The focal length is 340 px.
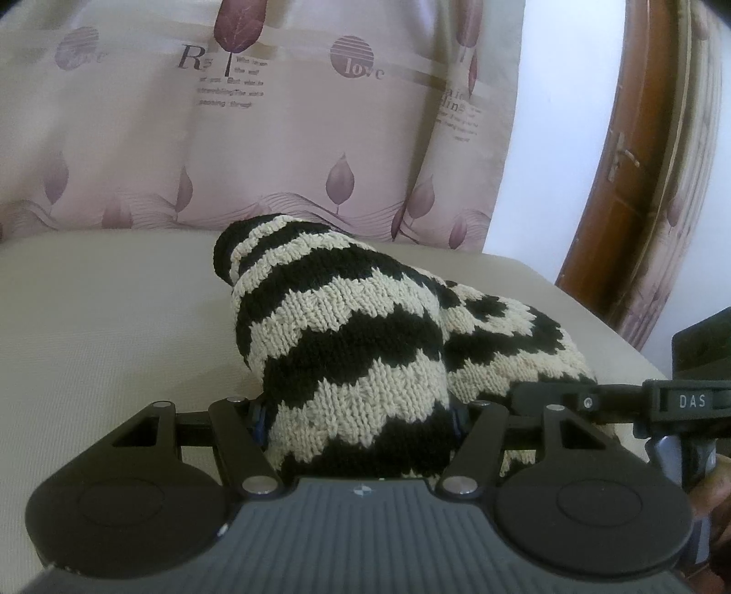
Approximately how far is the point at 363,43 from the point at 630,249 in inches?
51.80

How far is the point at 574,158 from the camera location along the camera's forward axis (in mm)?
765

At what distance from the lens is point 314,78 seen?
0.440 meters

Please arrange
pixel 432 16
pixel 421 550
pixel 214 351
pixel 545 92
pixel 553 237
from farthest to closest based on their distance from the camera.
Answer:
pixel 553 237
pixel 545 92
pixel 432 16
pixel 214 351
pixel 421 550

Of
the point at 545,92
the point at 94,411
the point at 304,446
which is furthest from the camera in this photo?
the point at 545,92

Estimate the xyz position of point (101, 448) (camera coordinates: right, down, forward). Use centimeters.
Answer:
(-6.4, 3.5, 5.9)

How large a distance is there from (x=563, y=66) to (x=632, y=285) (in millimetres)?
931

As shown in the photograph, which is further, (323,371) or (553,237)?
(553,237)

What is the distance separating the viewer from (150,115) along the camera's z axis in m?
0.357

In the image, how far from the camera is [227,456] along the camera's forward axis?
0.227ft

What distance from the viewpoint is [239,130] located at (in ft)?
1.408

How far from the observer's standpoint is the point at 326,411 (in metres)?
0.092

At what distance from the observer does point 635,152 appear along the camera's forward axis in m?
0.837

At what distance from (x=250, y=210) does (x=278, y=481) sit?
1.709 feet

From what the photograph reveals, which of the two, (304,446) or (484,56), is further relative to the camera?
(484,56)

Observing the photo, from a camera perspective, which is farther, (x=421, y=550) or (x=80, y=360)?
(x=80, y=360)

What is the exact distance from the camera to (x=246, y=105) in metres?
0.411

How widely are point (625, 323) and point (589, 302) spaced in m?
0.218

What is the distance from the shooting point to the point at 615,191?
0.904 metres

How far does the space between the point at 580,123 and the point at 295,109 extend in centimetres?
77.7

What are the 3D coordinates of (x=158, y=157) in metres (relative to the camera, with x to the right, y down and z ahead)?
(-0.295, -0.213, 0.398)

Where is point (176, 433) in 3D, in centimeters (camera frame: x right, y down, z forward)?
(-5.1, 3.6, 7.9)

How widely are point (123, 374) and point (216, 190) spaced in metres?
0.337
